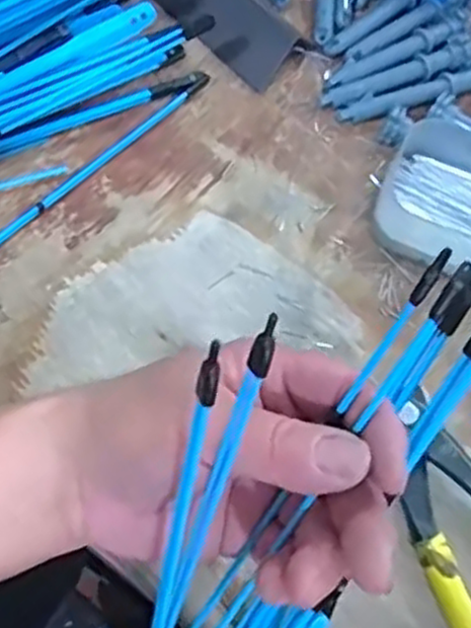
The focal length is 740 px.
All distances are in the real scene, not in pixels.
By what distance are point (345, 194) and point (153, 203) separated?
3.95 inches

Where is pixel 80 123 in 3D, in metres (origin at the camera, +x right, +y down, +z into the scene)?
(-0.081, -0.100, 0.372)

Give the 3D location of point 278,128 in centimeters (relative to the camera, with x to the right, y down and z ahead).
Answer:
(2.3, -10.2, 39.6)

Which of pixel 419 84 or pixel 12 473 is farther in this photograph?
pixel 419 84

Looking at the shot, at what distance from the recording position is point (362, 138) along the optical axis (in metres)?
0.400

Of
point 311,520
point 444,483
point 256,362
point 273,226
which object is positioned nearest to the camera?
point 256,362

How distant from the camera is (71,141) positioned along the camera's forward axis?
373 mm

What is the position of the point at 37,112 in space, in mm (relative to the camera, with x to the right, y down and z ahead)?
(-100, -101, 356)

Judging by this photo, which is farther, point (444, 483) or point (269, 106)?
point (269, 106)

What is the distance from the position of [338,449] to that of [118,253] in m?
0.166

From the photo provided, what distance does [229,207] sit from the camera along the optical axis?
372 mm

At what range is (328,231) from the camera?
14.80 inches

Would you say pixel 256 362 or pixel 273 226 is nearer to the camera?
pixel 256 362

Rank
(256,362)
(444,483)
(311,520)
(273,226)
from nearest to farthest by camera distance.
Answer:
(256,362) < (311,520) < (444,483) < (273,226)

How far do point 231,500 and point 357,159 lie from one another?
0.670ft

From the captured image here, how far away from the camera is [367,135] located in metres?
0.401

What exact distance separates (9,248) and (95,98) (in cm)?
9.3

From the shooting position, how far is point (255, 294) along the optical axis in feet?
1.167

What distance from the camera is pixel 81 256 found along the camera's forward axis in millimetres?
350

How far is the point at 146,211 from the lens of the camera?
36.5cm

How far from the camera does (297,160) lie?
1.280 feet

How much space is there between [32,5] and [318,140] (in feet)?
0.538

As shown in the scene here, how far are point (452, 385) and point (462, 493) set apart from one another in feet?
0.359
